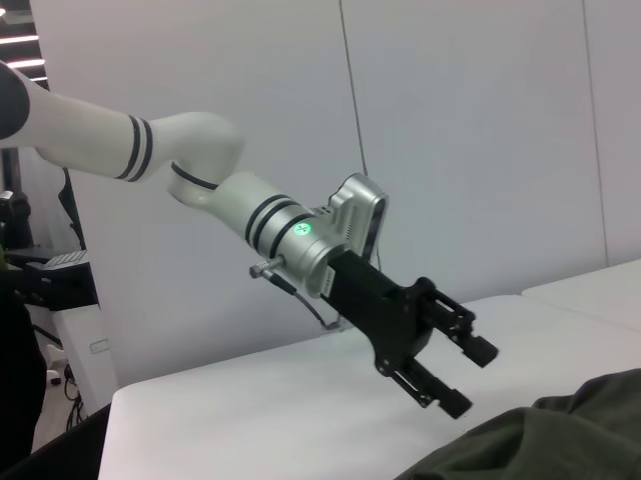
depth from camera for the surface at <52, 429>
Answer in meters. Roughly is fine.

2.40 meters.

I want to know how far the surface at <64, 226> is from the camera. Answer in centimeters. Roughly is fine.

463 centimeters.

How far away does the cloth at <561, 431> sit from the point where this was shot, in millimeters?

394 millimeters.

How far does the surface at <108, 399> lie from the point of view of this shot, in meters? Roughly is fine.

1.79 meters.

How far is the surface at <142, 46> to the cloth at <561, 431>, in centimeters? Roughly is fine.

67 centimeters.

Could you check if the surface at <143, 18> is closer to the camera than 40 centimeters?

No.

